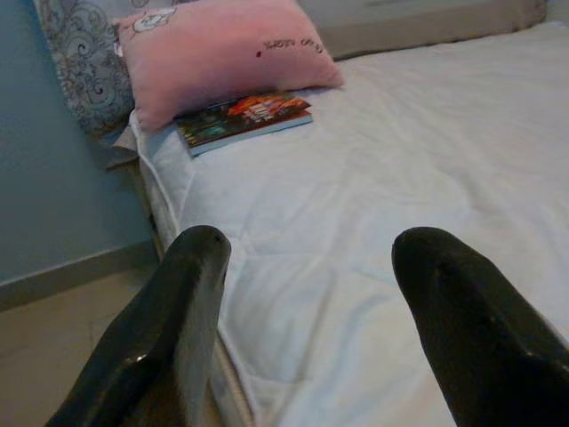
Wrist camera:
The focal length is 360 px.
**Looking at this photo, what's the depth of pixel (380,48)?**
Around 938 millimeters

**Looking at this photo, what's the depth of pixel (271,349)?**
Around 280 millimeters

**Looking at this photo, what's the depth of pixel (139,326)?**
Around 61 millimeters

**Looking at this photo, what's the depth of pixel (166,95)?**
Around 612 millimeters

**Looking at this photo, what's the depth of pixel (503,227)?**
Around 337 millimeters

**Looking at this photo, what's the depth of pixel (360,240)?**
Around 339 millimeters

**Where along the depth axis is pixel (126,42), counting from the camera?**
Around 653 millimeters

